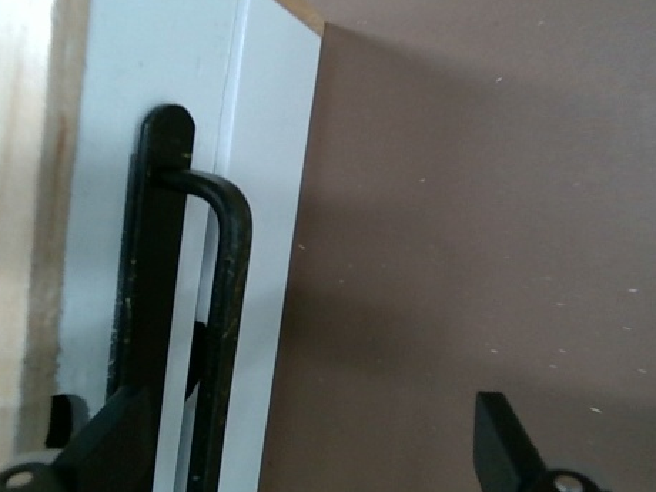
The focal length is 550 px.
> Move the jaws to point at the handle at (221, 294): how far each way? Give it in cm.
3.2 cm to the left, then 3.4 cm up
> how far do I still have to push forward to be even with the handle at (221, 294)
Give it in cm.
Approximately 2.2 cm
